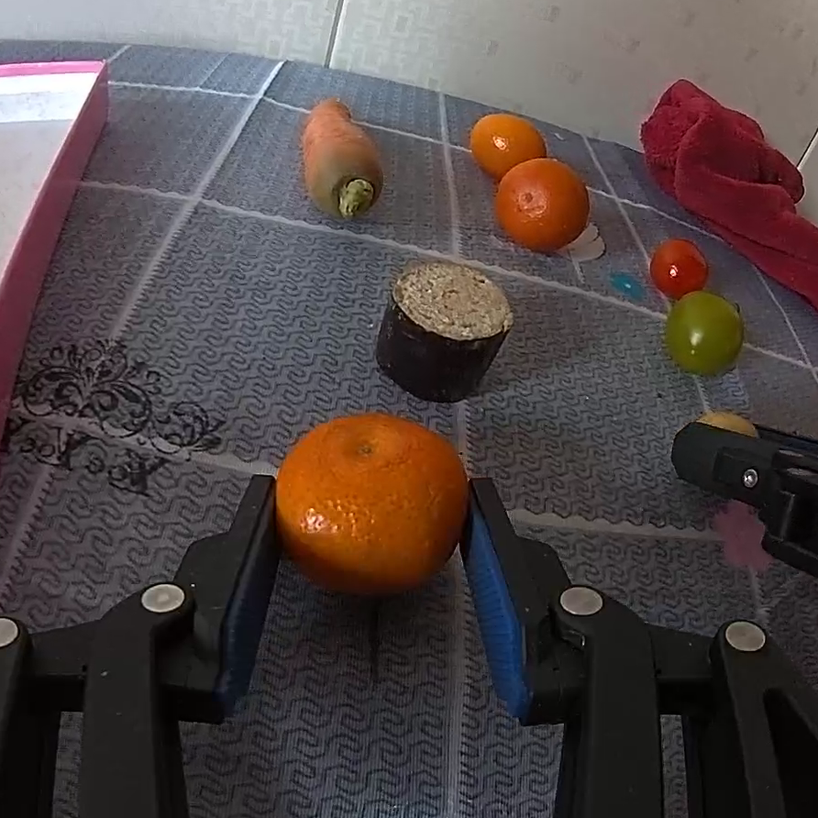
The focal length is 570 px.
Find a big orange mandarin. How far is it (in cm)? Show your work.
Position in the image: (370, 491)
Endpoints: (276, 504), (466, 504)
Apparent size = 466 - 276 = 190 px
Physical size ≈ 3.6 cm
Distance = focal length × physical size / apparent size = 570 × 3.6 / 190 = 10.8 cm
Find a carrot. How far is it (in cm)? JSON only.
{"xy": [339, 169], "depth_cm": 19.8}
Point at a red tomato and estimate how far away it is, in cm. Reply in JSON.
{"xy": [676, 269], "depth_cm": 22.5}
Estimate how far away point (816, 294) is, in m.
0.260
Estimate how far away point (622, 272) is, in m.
0.242
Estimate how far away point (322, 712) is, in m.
0.098
